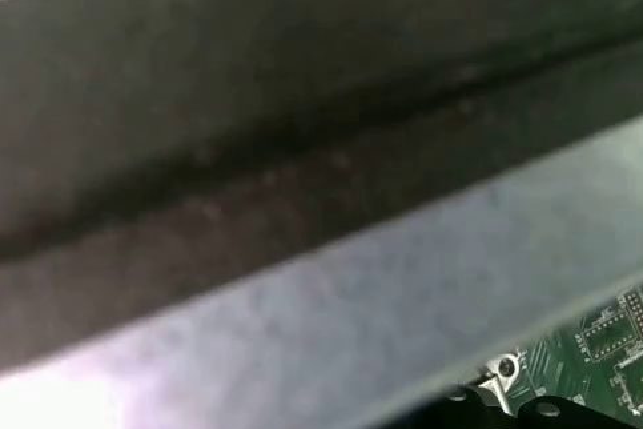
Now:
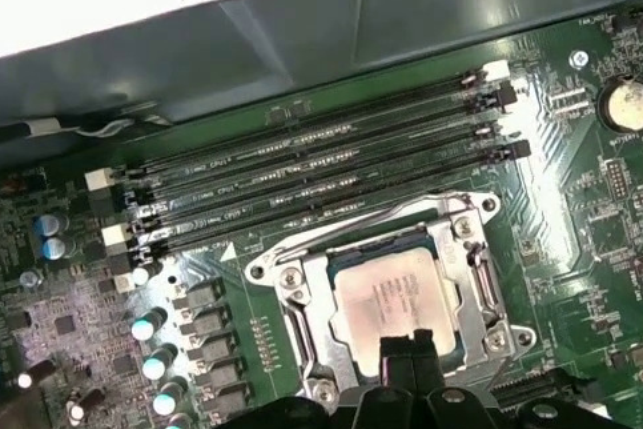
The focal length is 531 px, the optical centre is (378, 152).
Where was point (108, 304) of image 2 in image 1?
out of view
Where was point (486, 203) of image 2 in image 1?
[502, 365]
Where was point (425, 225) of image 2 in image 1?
hidden
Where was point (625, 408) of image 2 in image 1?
out of view
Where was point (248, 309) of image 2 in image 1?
out of view
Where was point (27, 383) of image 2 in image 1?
out of view
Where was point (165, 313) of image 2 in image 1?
out of view
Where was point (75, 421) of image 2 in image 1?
out of view
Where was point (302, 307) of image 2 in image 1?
out of view
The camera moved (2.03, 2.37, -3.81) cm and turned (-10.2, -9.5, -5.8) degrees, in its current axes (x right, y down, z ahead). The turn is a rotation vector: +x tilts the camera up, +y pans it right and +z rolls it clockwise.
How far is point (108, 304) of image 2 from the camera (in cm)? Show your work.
Match in image 1: out of view, so can't triangulate
Estimated depth ≈ 20.0 cm
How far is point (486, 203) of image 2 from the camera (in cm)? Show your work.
Match in image 1: (502, 365)
Lens distortion: small
Without the rotation = (502, 365) rotated by (10.2, 9.5, 5.8) degrees = (572, 285)
Disparity in x = 572 - 486 = 86 px
Pixels from centre = 572 - 378 = 194 px
Depth = (focal length · move right - pixels from centre · move ahead) / disparity = (531 · 2.03 - 194 · (-3.81)) / 86 = (1077.93 - (-739.14)) / 86 = 1817.07 / 86 = 21.1 cm
